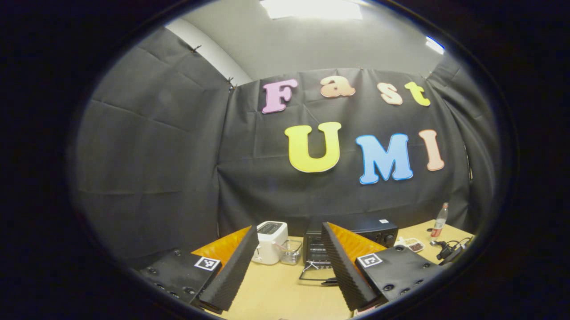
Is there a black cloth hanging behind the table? Yes, a black cloth hangs behind the table.
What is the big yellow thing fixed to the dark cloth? A letter U
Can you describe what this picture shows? A fisheye view past two gripper fingers shows a wooden table with various items on it, in front of a black cloth with colourful letters.
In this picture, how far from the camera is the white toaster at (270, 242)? 46.1 cm.
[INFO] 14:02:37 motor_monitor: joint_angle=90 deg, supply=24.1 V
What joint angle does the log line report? 90 degrees
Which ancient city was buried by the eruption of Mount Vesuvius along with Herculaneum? Pompeii
